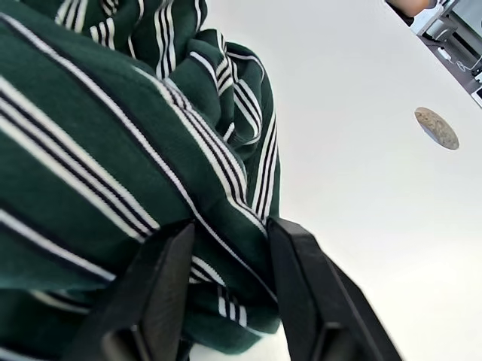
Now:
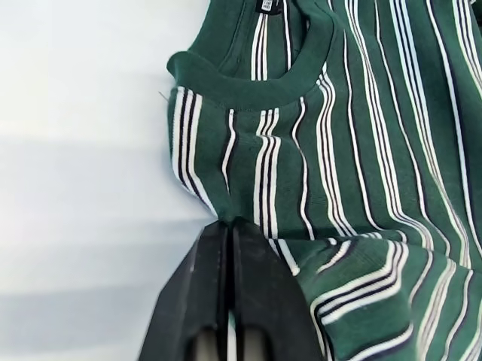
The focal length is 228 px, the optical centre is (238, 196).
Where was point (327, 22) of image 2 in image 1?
out of view
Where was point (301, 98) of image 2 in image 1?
out of view
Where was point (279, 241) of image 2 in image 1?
moved
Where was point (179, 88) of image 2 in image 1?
out of view
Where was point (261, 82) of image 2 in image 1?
out of view
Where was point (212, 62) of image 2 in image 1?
out of view
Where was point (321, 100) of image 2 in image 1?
out of view
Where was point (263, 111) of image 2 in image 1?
out of view
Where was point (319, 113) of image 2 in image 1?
out of view
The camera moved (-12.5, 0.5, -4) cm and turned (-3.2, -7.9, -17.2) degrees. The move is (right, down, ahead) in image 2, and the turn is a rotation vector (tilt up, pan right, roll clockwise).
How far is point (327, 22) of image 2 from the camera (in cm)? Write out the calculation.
Match in image 1: out of view, so can't triangulate
Depth ≈ 13.8 cm
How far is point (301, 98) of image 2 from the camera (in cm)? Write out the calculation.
Match in image 1: out of view, so can't triangulate
Depth ≈ 12.6 cm
